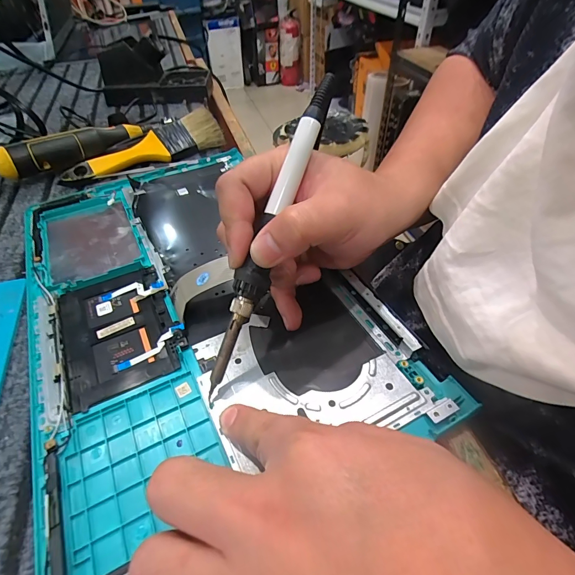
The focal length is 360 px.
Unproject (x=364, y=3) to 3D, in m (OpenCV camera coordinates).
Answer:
(0.397, -1.489, 1.840)

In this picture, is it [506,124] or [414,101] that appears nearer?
[506,124]

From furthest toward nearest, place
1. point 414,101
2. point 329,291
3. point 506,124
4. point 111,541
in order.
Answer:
point 414,101
point 329,291
point 506,124
point 111,541

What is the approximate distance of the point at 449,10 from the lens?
119.0 centimetres

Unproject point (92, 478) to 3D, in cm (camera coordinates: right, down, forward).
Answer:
(-10.1, 9.9, 18.7)

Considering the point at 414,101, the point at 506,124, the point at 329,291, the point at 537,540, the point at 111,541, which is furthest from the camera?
the point at 414,101

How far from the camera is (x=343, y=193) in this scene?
20.3 centimetres

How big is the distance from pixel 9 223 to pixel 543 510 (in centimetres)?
47.3

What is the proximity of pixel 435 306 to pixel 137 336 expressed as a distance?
200 mm

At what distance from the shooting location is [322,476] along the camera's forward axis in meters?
0.11

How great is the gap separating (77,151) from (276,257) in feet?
1.12

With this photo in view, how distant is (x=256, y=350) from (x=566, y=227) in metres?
0.18

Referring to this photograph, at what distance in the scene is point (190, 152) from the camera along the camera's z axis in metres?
0.42

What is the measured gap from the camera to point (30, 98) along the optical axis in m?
0.61

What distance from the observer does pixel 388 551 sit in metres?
0.10

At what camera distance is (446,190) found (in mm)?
255

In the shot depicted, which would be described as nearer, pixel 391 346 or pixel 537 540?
pixel 537 540

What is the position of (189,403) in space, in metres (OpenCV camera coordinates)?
(-0.059, 0.069, 0.215)

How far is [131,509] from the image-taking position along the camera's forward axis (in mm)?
178

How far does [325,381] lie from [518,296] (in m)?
0.12

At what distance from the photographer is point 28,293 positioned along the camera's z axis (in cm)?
27.7

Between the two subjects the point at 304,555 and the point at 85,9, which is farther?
the point at 85,9

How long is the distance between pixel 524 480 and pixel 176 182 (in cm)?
37.5
